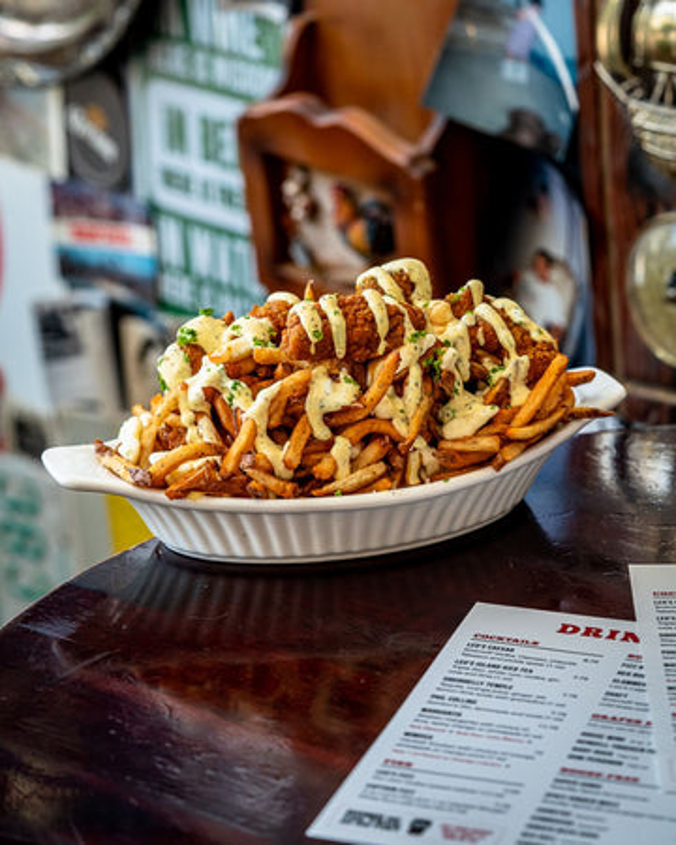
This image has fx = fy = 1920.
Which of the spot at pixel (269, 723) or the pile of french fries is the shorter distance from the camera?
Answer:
spot at pixel (269, 723)
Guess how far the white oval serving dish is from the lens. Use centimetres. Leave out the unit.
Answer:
91.1
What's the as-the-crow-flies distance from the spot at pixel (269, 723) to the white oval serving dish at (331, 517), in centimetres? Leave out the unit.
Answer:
14.0
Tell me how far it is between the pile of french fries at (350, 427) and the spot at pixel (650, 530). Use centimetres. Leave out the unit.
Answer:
16.5
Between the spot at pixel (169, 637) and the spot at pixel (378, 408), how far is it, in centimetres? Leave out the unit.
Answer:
15.2
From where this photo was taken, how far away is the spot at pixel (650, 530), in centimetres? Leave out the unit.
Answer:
96.7
